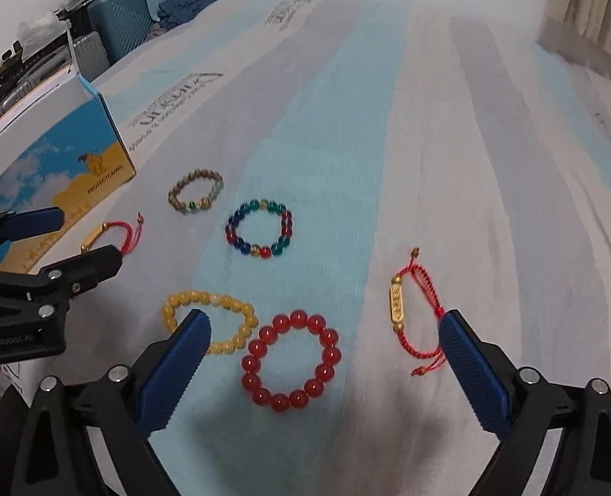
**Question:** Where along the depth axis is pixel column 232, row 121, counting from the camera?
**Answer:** Approx. 37.0 cm

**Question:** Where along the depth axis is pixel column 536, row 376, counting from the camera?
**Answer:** Approx. 5.7 cm

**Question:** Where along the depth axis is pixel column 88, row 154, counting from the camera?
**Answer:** Approx. 24.4 cm

